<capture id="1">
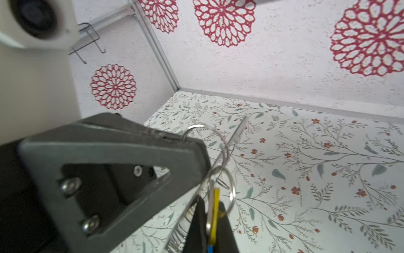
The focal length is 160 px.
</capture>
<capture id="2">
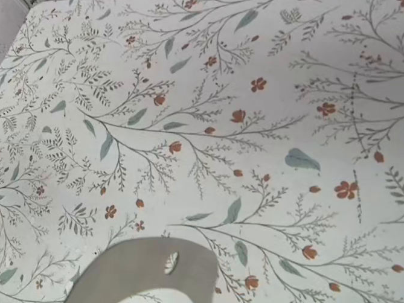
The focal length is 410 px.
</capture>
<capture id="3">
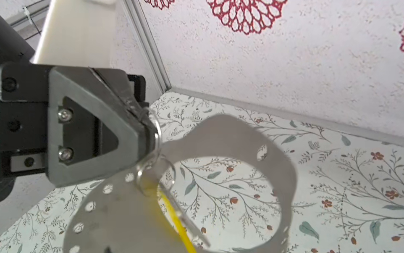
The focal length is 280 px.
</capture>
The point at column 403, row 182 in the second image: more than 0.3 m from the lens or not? Yes.
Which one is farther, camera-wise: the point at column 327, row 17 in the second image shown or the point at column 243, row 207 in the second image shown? The point at column 327, row 17 in the second image shown.
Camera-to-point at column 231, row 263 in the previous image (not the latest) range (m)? 0.414 m.
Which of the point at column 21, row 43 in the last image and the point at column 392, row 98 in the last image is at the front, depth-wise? The point at column 21, row 43 in the last image.
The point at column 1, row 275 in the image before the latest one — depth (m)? 0.493 m.
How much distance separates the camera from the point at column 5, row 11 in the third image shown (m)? 0.607 m.
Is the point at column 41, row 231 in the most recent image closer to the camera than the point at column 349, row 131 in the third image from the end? No.
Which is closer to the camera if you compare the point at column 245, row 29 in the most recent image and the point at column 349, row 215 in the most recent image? The point at column 349, row 215 in the most recent image.
